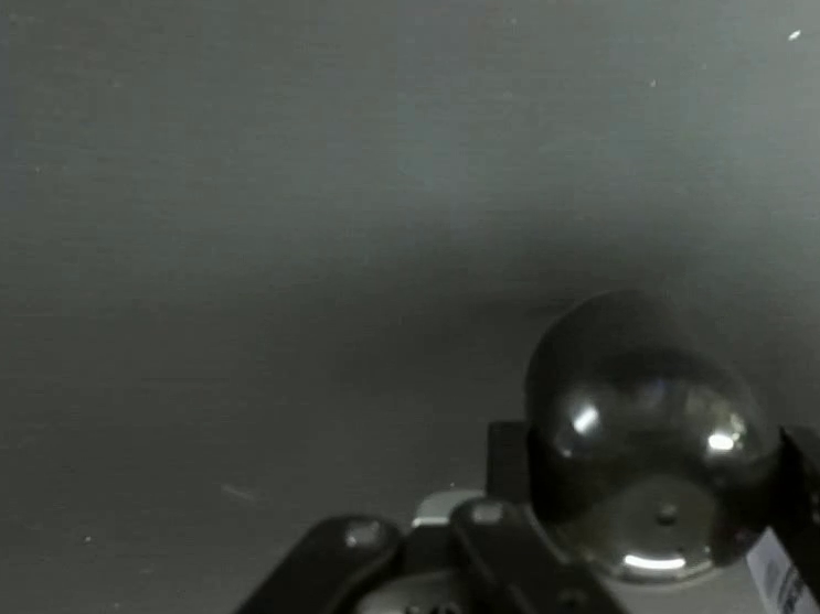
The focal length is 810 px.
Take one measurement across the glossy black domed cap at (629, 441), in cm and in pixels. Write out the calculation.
Real size ≈ 6.1 cm
Opposite edges: (537, 347), (741, 554)
Size in the image = √((741 - 537)² + (554 - 347)²) = 291 px
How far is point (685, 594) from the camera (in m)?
0.250
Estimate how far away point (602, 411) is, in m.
0.154
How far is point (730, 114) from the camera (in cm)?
19.5
